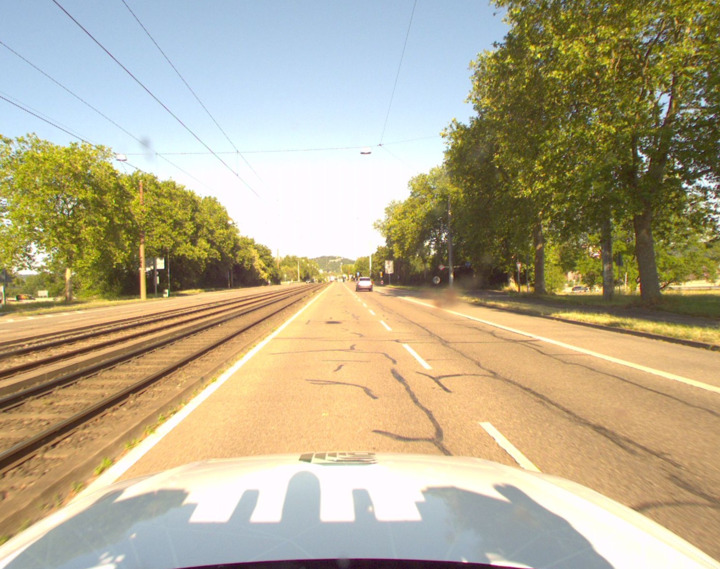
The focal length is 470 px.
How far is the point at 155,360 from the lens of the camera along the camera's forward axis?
384 inches

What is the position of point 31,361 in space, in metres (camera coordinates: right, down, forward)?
(-6.52, 1.50, 8.85)

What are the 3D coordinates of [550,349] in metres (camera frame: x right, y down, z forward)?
(3.92, 1.33, 10.09)

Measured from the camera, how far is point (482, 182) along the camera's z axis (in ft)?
114

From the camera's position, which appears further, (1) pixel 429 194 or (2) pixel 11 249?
(1) pixel 429 194

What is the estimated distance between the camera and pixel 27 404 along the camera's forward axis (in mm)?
6301

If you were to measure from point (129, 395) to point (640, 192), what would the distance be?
18.8 metres

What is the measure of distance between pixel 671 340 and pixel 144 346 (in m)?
12.2

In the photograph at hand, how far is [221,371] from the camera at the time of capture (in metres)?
7.57

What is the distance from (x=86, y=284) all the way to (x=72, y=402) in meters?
65.1

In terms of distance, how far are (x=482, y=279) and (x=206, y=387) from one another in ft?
197

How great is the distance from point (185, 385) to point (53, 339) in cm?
953

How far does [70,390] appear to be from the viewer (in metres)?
7.04

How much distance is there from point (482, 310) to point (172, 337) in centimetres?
1390

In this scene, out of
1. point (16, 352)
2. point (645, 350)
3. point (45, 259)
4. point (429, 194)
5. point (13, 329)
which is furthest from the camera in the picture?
point (429, 194)

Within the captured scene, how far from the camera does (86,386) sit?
7381mm

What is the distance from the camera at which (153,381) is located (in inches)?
290

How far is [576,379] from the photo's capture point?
705 cm

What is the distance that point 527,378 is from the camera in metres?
7.15

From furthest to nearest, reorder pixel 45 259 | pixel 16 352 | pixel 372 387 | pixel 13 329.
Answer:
pixel 45 259
pixel 13 329
pixel 16 352
pixel 372 387

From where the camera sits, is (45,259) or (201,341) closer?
(201,341)

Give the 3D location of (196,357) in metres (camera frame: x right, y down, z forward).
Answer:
(-3.47, 1.51, 9.65)

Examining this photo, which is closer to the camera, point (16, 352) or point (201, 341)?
point (16, 352)
